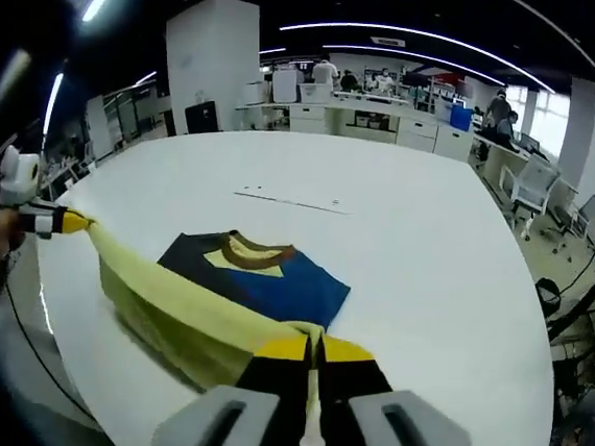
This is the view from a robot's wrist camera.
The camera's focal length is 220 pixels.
[request] Give me the range from the camera to the surface at (x=411, y=212). Tell me briefly.
[reply] Approximately 0.453 m.
[request] What's farther from the viewpoint: the surface at (x=172, y=349) or the surface at (x=258, y=228)? Tell me briefly.
[reply] The farther one is the surface at (x=258, y=228).
[request] What is the depth value of the surface at (x=380, y=232)? Tell me briefly.
[reply] Roughly 0.399 m from the viewpoint.
[request] Is the surface at (x=339, y=358) more in the foreground than the surface at (x=394, y=107)? (yes/no)
[reply] yes
[request] the camera and the surface at (x=377, y=88) less than 6.5 m apart? (yes/no)
[reply] yes
